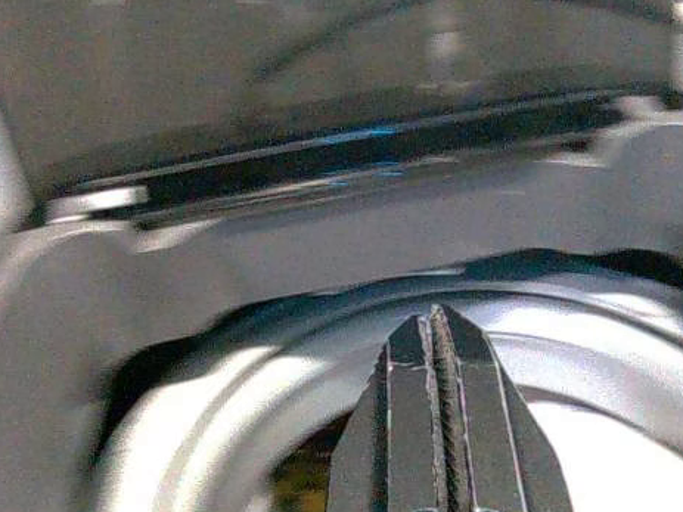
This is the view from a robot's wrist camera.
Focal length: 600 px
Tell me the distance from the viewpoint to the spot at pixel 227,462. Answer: around 42.7cm
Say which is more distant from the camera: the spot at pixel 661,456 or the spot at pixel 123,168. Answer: the spot at pixel 661,456
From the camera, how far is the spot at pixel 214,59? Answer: around 35.3cm
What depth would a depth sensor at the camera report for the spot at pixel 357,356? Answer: around 46.1cm
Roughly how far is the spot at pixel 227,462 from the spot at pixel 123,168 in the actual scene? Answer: around 21.4cm
